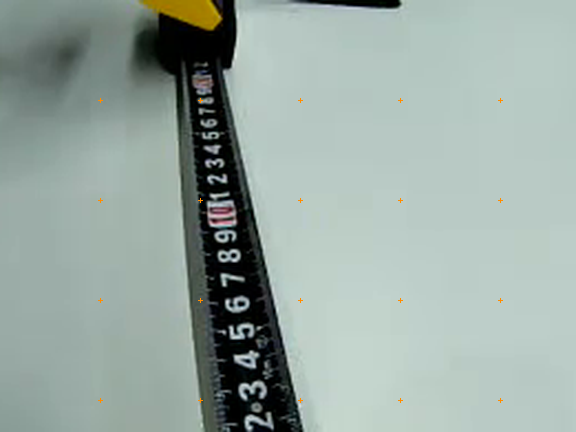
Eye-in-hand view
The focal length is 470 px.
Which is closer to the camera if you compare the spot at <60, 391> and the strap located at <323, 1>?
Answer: spot at <60, 391>
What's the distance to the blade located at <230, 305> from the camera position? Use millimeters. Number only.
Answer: 148
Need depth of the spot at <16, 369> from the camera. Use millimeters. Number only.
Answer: 137
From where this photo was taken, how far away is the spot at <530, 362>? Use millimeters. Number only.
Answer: 150
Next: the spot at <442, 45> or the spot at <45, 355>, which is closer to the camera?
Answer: spot at <45, 355>
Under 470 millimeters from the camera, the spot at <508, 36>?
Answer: yes
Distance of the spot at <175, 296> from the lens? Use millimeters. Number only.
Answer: 163
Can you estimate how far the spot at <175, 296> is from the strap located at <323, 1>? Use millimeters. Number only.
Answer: 283
